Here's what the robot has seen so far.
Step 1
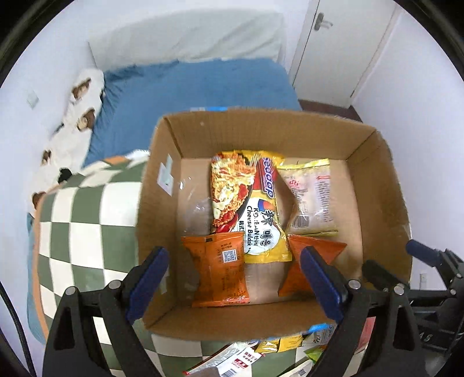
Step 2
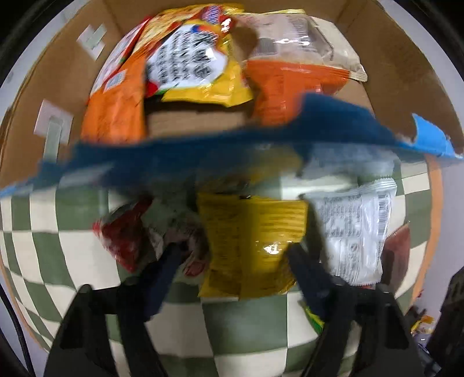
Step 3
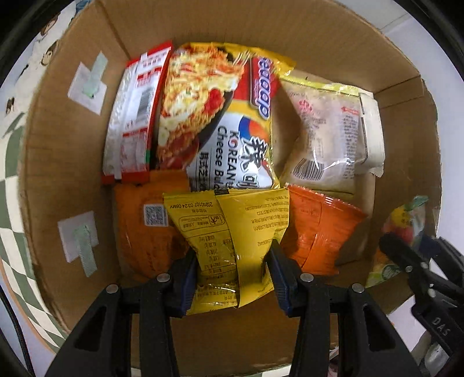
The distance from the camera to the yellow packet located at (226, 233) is 9.5 cm.
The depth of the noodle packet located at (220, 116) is 11.2 cm.
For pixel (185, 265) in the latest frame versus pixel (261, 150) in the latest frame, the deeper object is pixel (261, 150) in the latest frame.
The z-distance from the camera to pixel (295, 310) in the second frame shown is 12.5 cm.
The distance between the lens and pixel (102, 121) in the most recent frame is 11.3 cm.
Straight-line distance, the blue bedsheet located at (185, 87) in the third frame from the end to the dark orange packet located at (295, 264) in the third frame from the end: 105.5 cm.
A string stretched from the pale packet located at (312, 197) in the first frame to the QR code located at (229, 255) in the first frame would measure 13.8 cm.
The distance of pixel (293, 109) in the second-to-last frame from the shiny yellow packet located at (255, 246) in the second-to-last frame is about 8.5 cm.
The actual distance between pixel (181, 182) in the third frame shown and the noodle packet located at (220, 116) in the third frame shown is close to 5.2 cm.
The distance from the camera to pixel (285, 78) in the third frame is 12.9 cm.
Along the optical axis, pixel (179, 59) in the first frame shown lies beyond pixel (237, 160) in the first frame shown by 74.0 cm.
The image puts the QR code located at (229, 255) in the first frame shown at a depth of 20.5 cm.
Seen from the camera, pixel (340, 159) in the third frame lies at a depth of 12.7 cm.
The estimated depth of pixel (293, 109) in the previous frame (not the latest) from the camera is 8.5 cm.
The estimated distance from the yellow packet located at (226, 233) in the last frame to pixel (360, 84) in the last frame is 23.6 cm.
